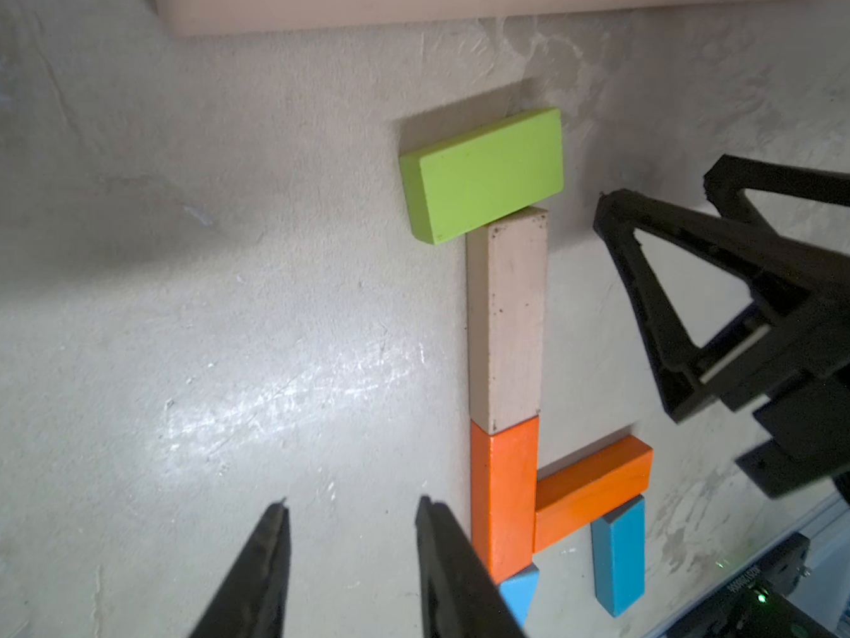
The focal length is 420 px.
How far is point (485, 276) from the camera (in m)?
0.159
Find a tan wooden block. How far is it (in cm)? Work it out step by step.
Pixel: (505, 246)
Opposite edges: (507, 216), (507, 429)
Size in pixels = 429 - 216 = 213 px
True size ≈ 8.7 cm
Depth = focal length × true size / size in pixels = 420 × 8.7 / 213 = 17.2 cm
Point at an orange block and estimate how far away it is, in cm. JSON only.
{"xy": [602, 481], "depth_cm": 23.4}
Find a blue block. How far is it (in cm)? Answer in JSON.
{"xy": [619, 530], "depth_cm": 25.4}
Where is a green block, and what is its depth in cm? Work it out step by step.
Pixel: (492, 170)
Opposite edges: (471, 131), (501, 216)
Size in pixels = √((501 - 471)² + (216 - 131)²) = 90 px
True size ≈ 3.0 cm
Depth = focal length × true size / size in pixels = 420 × 3.0 / 90 = 14.0 cm
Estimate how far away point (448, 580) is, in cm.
7.2
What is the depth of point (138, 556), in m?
0.145
